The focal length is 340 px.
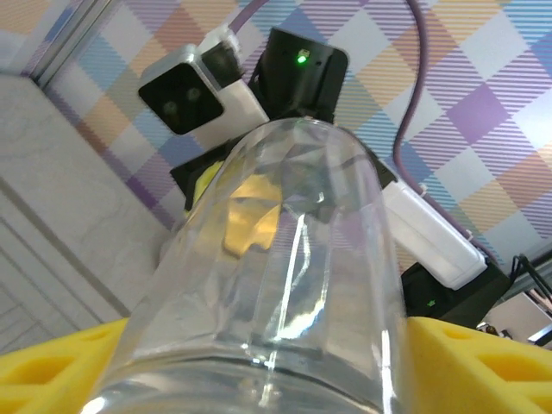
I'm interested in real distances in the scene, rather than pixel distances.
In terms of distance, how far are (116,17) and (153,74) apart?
2.207 feet

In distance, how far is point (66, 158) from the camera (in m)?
0.650

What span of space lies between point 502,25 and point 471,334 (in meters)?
0.760

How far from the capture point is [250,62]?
2.327ft

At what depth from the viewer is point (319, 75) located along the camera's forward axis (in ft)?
0.899

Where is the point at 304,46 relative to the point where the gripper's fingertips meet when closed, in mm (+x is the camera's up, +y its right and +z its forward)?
(162, 26, 172)

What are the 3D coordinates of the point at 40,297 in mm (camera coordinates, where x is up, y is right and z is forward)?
(-117, -304, 441)

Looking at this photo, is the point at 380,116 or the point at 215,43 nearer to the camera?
the point at 215,43

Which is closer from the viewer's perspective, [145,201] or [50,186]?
[50,186]

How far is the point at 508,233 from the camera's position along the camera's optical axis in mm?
731

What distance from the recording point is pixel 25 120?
0.627 meters

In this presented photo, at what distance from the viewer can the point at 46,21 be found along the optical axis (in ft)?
2.192

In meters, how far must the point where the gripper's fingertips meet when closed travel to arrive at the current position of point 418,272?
0.415

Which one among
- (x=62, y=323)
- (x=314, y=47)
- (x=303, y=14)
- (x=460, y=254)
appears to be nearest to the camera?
(x=314, y=47)

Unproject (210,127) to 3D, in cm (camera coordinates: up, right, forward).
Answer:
(5.4, -4.1, 22.7)

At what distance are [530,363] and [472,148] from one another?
738mm

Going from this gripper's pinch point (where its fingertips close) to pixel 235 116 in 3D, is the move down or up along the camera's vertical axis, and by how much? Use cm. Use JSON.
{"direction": "up", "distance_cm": 9.6}

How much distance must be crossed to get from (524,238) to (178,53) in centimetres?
81.9

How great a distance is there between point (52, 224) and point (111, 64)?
41.7 cm

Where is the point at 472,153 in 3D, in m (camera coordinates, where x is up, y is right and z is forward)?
(0.114, 0.416, 0.694)

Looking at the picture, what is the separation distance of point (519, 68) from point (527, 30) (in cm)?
6.4

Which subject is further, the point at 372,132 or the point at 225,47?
the point at 372,132

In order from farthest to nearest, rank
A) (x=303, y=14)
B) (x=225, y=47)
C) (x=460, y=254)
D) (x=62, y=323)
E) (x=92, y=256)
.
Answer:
(x=303, y=14) > (x=92, y=256) > (x=62, y=323) > (x=460, y=254) > (x=225, y=47)

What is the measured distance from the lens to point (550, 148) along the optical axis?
0.670 metres

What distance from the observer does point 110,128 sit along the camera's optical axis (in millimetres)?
796

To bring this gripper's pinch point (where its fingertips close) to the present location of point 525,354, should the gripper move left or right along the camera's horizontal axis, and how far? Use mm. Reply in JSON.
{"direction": "right", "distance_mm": 52}

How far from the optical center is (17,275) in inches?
17.16
